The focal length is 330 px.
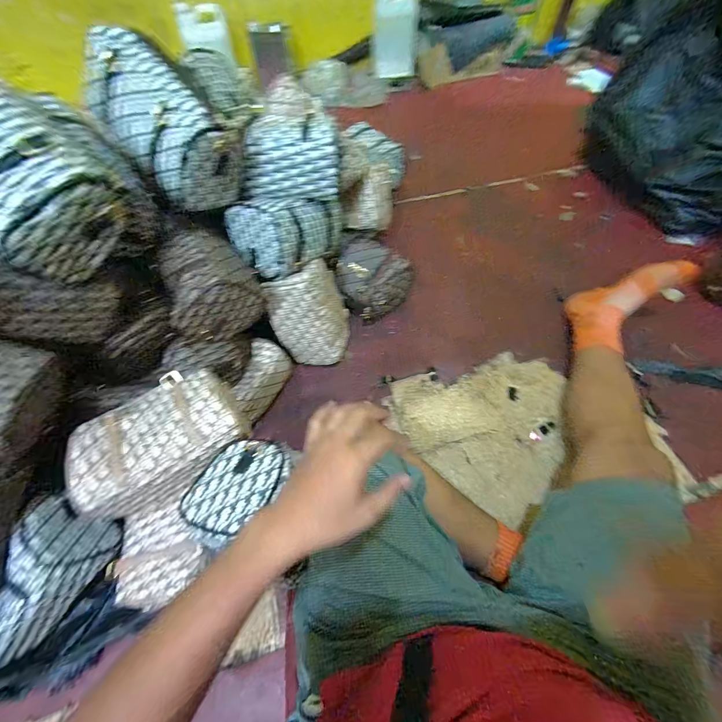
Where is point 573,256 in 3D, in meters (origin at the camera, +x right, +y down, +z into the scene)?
(0.664, -0.327, 1.022)

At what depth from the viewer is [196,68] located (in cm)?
60.7

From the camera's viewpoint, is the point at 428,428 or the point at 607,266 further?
the point at 607,266

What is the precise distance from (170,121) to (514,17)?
232.8cm

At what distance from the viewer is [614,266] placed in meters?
0.947

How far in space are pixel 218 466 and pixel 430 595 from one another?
0.333 m

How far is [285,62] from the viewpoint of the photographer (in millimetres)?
1663

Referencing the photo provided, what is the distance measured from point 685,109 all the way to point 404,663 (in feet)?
5.085

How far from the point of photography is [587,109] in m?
1.217

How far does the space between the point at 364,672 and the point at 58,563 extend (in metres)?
0.449

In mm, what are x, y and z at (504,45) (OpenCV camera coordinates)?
(834, -1838, 1902)

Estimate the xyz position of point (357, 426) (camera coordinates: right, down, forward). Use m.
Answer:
(-0.004, 0.064, 0.322)

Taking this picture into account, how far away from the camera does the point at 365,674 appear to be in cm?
38.1

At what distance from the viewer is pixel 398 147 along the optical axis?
43.91 inches

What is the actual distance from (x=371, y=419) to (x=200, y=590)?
0.203 metres

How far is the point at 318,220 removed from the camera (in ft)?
2.135

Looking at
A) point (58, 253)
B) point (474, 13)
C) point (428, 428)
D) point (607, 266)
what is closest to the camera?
point (58, 253)

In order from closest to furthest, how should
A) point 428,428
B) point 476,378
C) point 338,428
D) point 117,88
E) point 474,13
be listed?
point 338,428 → point 117,88 → point 428,428 → point 476,378 → point 474,13

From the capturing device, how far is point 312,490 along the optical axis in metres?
0.284

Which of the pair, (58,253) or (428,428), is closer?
(58,253)

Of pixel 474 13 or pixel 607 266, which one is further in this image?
pixel 474 13

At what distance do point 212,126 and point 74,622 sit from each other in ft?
2.672

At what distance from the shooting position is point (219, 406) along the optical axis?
0.499m
